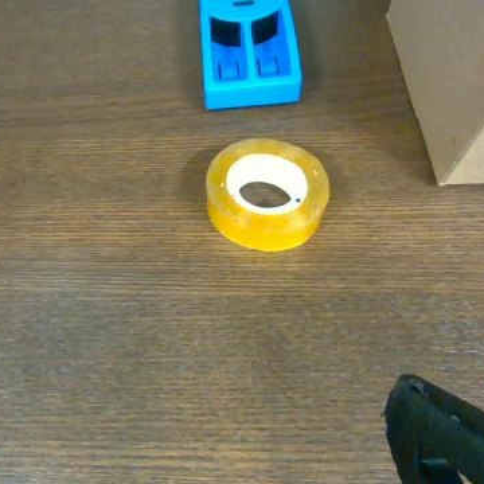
Quick one: depth of the yellow tape roll near [270, 162]? Use m. Looks like 0.211 metres.
Should the TCP slide left or right to align with the yellow tape roll near [270, 162]? Right.
